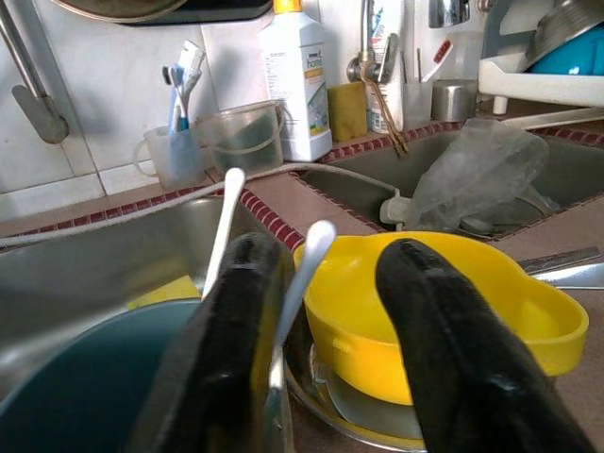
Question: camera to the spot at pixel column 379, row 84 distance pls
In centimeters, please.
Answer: Approx. 64.5 centimeters

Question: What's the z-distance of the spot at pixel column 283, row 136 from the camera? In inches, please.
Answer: Approx. 22.7 inches

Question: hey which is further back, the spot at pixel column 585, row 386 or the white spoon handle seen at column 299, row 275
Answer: The spot at pixel column 585, row 386

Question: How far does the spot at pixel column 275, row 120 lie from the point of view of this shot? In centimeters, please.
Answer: Approx. 53.8 centimeters

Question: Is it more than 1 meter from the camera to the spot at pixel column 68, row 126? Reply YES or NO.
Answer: NO

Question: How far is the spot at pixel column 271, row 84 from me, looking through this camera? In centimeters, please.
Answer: Approx. 55.8 centimeters

